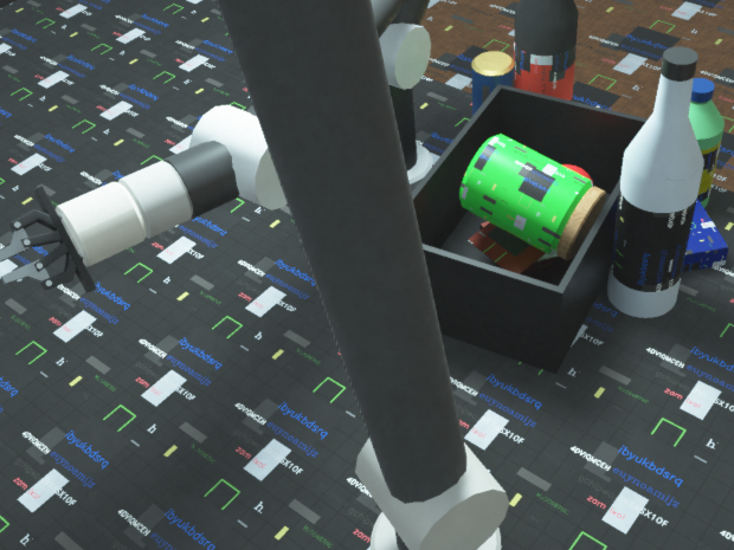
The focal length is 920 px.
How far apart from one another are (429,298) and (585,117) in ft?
1.992

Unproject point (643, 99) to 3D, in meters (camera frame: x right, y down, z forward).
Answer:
(0.714, -0.453, 2.341)

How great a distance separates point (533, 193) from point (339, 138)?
53.0 centimetres

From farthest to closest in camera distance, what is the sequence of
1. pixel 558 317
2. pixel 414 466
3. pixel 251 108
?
pixel 558 317 → pixel 251 108 → pixel 414 466

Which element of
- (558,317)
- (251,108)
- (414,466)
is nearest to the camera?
(414,466)

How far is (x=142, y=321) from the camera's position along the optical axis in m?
1.051

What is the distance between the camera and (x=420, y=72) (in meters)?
1.057

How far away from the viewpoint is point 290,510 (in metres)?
0.857

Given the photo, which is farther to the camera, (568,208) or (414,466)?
(568,208)

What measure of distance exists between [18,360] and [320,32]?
0.762m

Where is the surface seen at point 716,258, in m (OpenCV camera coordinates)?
(0.394, -0.019, 1.016)

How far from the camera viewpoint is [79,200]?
741mm

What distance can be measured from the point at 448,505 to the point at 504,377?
296 mm

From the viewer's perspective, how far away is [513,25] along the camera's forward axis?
266.1 centimetres

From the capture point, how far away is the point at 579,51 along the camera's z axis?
8.304ft

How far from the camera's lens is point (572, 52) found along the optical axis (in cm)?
110.6

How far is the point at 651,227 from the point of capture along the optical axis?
0.892m

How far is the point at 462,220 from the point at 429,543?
518 millimetres

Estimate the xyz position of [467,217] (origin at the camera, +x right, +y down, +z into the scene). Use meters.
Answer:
(0.123, -0.071, 1.121)

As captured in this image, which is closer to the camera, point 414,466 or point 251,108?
point 414,466

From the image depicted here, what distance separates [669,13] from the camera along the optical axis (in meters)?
2.633

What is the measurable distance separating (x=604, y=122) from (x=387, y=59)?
0.872 ft
